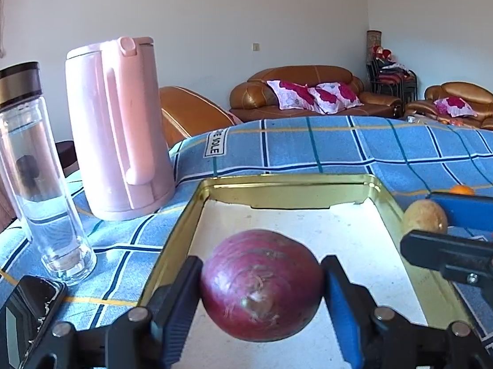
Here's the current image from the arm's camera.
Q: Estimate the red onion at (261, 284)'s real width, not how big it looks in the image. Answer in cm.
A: 4.7 centimetres.
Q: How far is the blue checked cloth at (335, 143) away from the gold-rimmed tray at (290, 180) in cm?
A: 16.7 centimetres.
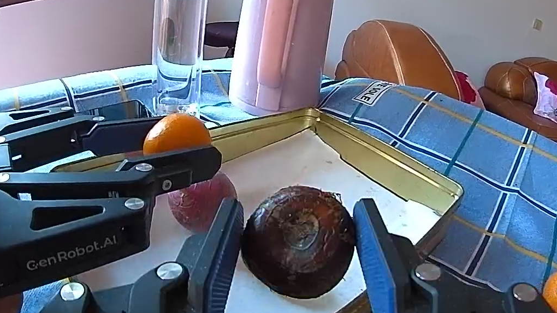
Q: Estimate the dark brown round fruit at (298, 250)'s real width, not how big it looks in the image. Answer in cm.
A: 3.9 centimetres.
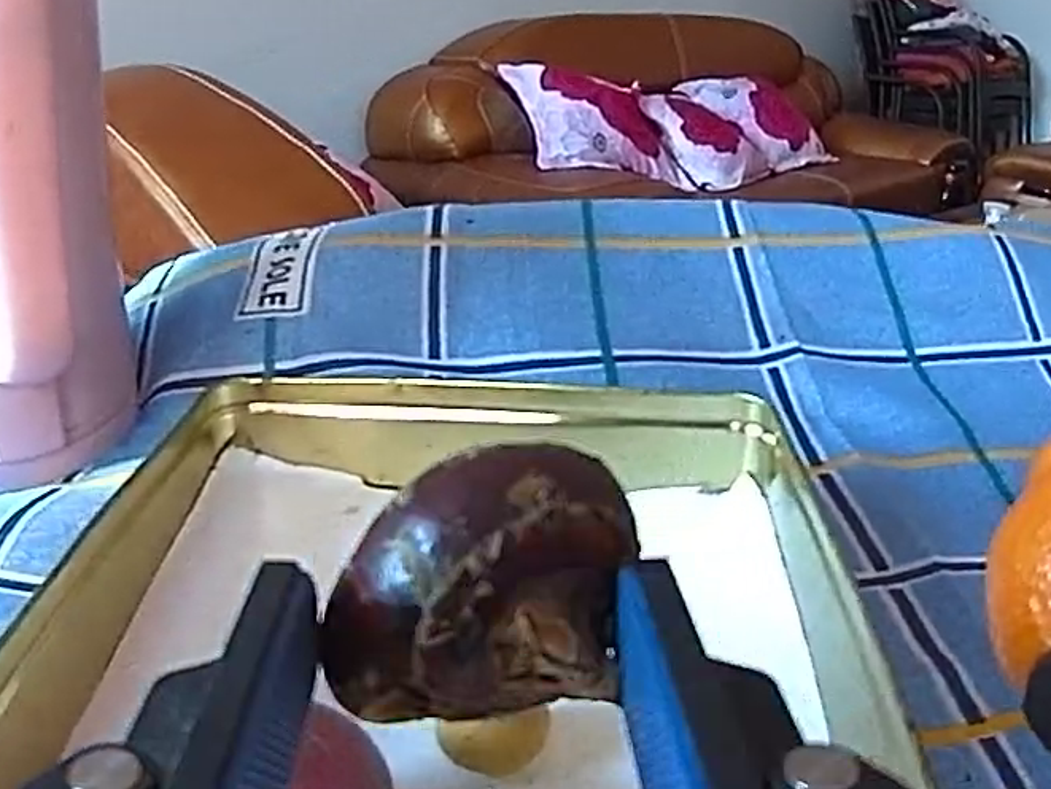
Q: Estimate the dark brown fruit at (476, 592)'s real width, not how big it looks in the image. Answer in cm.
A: 3.6 centimetres.
